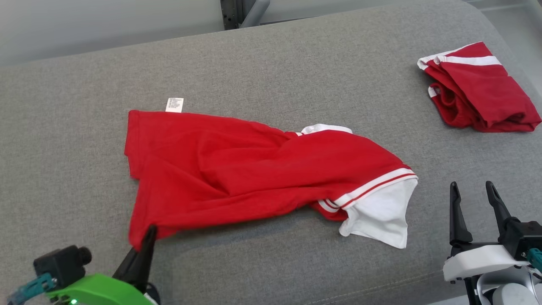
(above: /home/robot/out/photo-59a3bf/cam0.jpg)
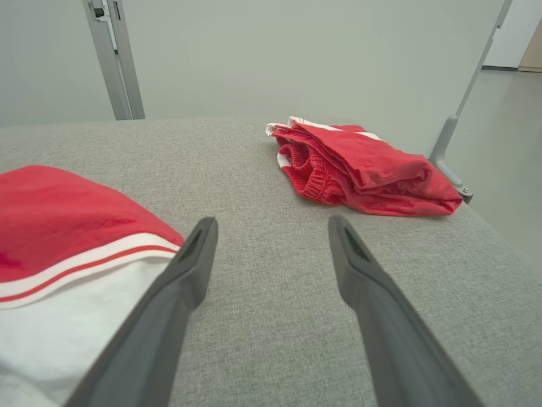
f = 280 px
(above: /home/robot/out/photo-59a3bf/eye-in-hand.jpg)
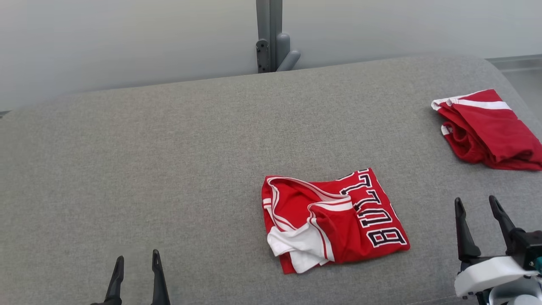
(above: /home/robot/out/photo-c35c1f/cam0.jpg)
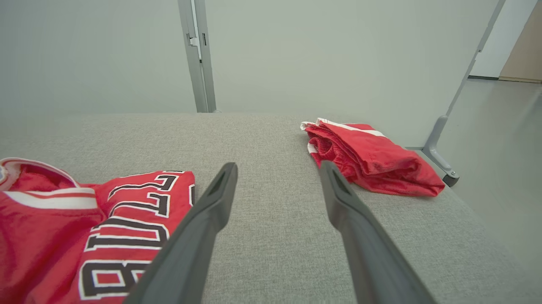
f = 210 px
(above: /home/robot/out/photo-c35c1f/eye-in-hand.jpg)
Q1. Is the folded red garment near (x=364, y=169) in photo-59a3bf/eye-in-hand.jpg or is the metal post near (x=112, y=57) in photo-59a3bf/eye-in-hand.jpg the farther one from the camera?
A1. metal post

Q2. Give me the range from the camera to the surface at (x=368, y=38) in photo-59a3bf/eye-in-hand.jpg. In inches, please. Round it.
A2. 28

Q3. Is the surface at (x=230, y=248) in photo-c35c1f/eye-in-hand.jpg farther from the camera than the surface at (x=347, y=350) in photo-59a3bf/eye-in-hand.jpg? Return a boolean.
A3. True

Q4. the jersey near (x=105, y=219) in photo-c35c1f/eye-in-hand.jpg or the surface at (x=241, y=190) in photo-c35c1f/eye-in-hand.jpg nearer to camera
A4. jersey near (x=105, y=219) in photo-c35c1f/eye-in-hand.jpg

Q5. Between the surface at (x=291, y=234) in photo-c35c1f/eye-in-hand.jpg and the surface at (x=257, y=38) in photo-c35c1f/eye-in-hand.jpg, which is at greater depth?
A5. surface at (x=257, y=38) in photo-c35c1f/eye-in-hand.jpg

